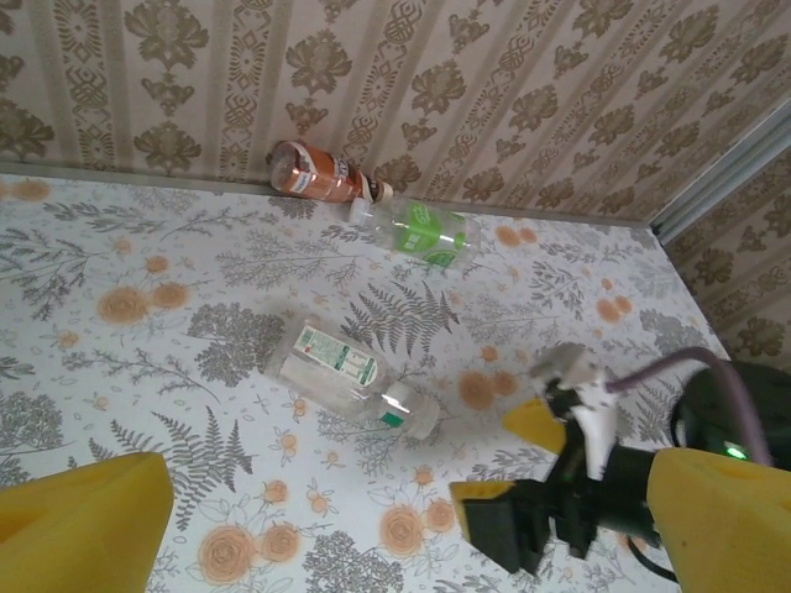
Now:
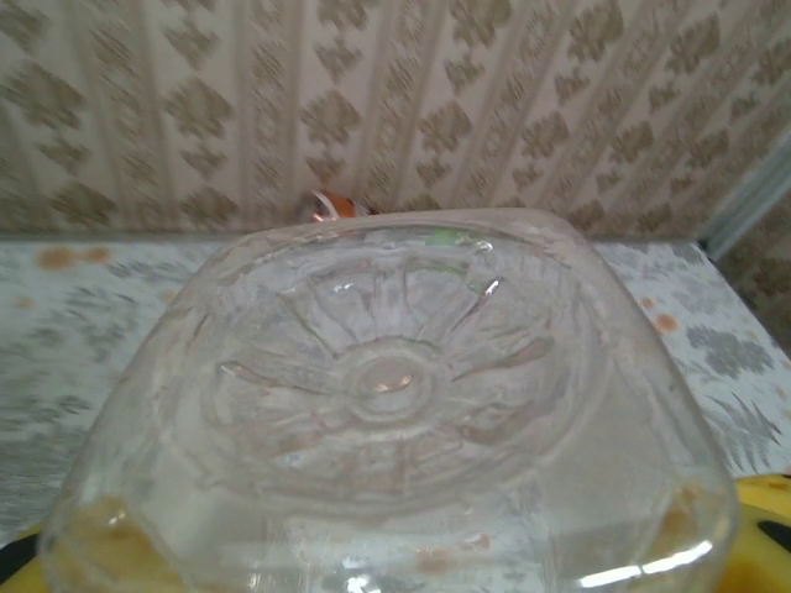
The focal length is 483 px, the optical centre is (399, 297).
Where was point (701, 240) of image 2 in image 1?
[653, 225]
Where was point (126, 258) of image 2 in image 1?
[68, 197]
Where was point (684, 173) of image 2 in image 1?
[652, 160]
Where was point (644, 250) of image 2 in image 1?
[606, 231]
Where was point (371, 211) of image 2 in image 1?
[349, 169]
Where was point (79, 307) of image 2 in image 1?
[13, 251]
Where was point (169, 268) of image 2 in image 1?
[121, 213]
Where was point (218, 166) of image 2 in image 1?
[182, 98]
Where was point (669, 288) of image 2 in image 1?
[626, 271]
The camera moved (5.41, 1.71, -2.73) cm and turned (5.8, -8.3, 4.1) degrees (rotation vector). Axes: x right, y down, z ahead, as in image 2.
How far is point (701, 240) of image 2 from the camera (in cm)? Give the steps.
Same point in image 1: (653, 225)
Lens distortion: small
With the camera's turn undone = (653, 225) rotated by (-5.8, 8.3, -4.1) degrees = (742, 248)
Shift in x = 742 - 701 = 41 px
Pixels from centre = 742 - 399 = 343 px
Depth = (focal length × move right - pixels from centre × move ahead) / shift = (483 × 5.41 - 343 × (-2.73)) / 41 = (2613.03 - (-936.39)) / 41 = 3549.42 / 41 = 86.6 cm
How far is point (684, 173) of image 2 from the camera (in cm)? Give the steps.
Same point in image 1: (652, 160)
Lens distortion: small
With the camera's turn undone = (652, 160) rotated by (-5.8, 8.3, -4.1) degrees = (731, 180)
Shift in x = 731 - 684 = 47 px
Pixels from centre = 731 - 399 = 332 px
Depth = (focal length × move right - pixels from centre × move ahead) / shift = (483 × 5.41 - 332 × (-2.73)) / 47 = (2613.03 - (-906.36)) / 47 = 3519.39 / 47 = 74.9 cm
